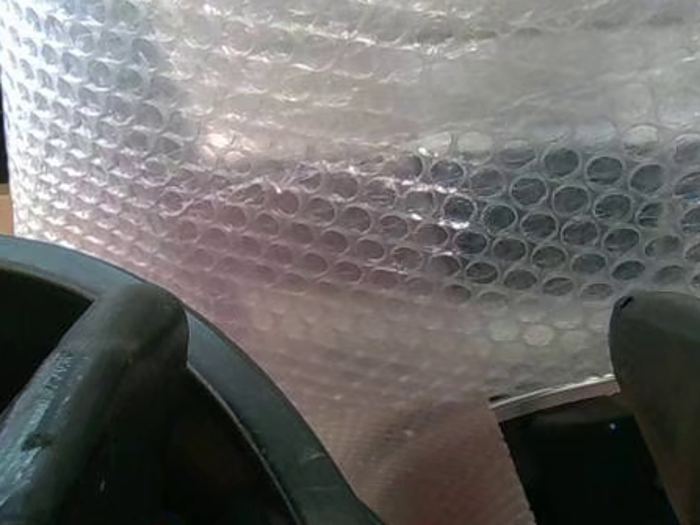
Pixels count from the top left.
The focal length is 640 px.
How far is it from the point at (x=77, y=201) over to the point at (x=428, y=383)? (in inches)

4.6

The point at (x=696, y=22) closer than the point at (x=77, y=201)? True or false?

true

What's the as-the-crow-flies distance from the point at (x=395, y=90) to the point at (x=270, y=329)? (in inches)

3.2

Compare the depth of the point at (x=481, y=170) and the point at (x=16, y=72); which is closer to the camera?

point at (x=481, y=170)

